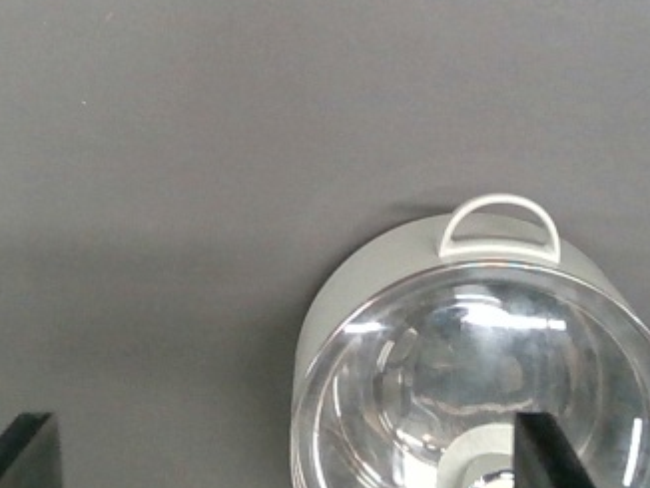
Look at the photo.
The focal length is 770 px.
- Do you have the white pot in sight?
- yes
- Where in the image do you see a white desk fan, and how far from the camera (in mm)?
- not found
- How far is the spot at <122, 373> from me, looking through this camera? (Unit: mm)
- 610 mm
